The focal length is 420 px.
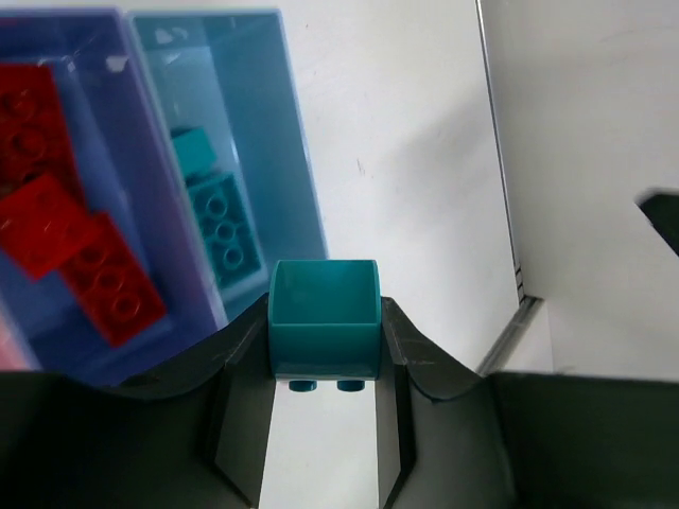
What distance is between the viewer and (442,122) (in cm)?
42.7

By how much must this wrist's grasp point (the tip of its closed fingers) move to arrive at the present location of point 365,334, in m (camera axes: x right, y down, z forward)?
(0.013, 0.005, -0.031)

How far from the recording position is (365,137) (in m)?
0.352

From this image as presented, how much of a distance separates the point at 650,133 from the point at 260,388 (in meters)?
0.526

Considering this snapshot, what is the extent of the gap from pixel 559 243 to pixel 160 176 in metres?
0.580

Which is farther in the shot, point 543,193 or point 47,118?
point 543,193

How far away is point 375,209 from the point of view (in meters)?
0.373

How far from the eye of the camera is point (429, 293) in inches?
17.92

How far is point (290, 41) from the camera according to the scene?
287 millimetres

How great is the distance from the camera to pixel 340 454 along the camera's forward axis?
38.8 cm

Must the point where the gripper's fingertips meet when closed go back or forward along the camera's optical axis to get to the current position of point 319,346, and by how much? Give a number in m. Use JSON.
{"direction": "back", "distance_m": 0.030}

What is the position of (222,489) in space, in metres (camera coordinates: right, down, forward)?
(-0.023, 0.045, 0.080)

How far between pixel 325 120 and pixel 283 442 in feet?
0.848

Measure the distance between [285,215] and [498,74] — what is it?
1.282 ft

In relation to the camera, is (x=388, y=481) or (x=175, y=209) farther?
(x=175, y=209)

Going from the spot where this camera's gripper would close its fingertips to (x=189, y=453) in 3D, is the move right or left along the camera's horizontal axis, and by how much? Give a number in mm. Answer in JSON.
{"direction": "left", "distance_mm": 17}

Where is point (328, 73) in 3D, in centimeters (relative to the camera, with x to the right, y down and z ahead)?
(-0.8, -14.0, 31.4)

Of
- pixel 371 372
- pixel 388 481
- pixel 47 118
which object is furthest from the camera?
pixel 47 118

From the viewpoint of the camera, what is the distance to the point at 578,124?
1.624 feet

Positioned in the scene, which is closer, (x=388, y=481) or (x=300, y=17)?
(x=388, y=481)

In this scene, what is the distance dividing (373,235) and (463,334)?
0.735 ft

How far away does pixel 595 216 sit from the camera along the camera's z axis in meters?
0.544

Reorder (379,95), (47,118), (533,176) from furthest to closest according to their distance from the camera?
(533,176), (379,95), (47,118)

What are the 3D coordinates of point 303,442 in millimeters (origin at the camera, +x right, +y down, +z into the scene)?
(-30, 157, 353)

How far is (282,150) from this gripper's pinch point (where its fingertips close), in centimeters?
12.0

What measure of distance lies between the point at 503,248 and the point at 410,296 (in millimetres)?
214

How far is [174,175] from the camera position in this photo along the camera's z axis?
0.584ft
